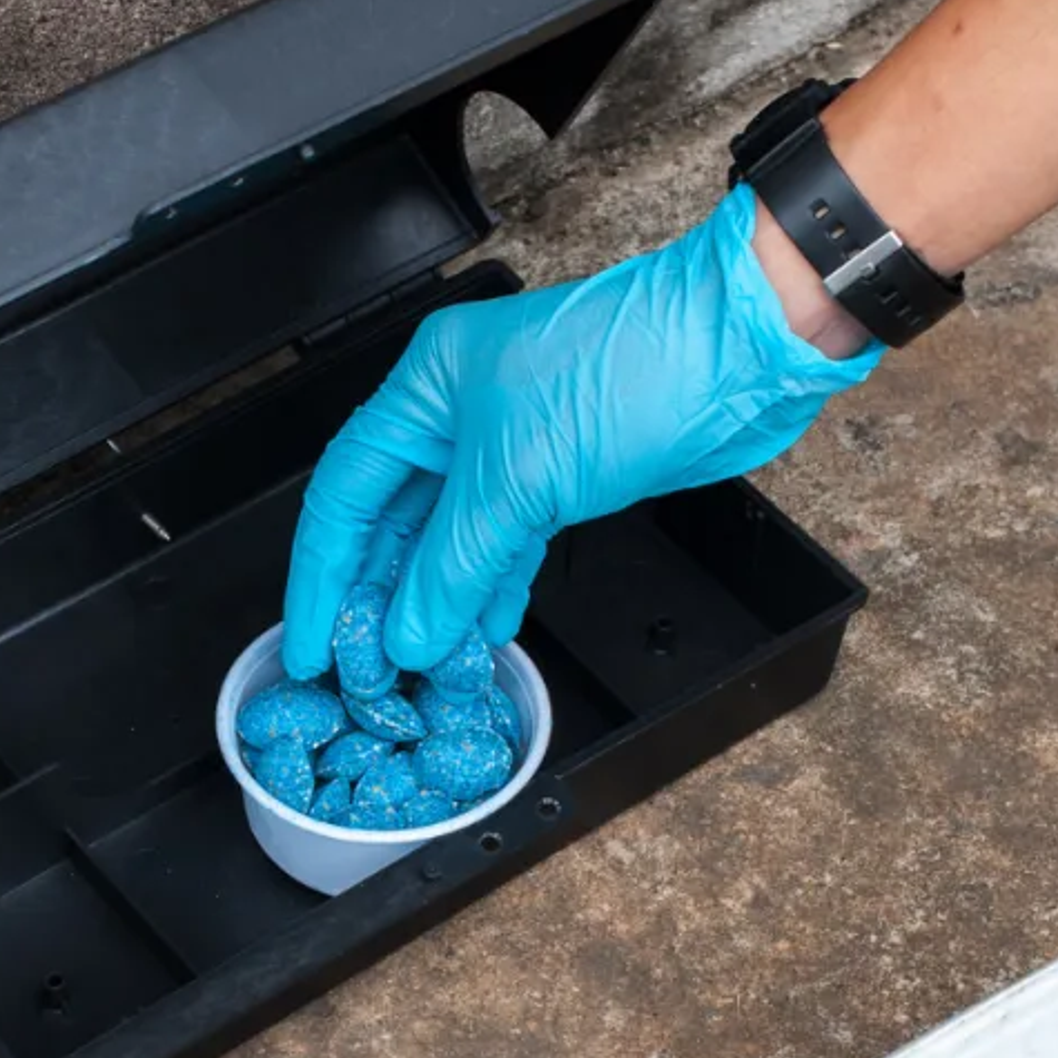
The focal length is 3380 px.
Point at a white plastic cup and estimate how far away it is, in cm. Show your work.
Location: (364, 847)
Edge pixels: (243, 798), (549, 742)
Apparent span = √((549 − 243)² + (798 − 742)²) = 311 px
Physical span ≈ 8.9 cm
Depth = focal length × physical span ÷ apparent span = 3380 × 8.9 ÷ 311 = 96.7 cm
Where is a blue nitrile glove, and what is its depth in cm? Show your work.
Location: (546, 435)
Edge pixels: (288, 604), (776, 290)
Apparent span = √((776 − 288)² + (604 − 290)²) = 580 px
Physical span ≈ 15.2 cm
Depth = focal length × physical span ÷ apparent span = 3380 × 15.2 ÷ 580 = 88.6 cm
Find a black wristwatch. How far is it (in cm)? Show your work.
Location: (838, 219)
Edge pixels: (760, 110), (921, 330)
Apparent span = √((921 − 760)² + (330 − 110)²) = 273 px
Physical span ≈ 6.9 cm
Depth = focal length × physical span ÷ apparent span = 3380 × 6.9 ÷ 273 = 85.4 cm
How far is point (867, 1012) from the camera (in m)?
0.965
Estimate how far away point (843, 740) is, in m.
1.024
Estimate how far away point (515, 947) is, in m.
0.978
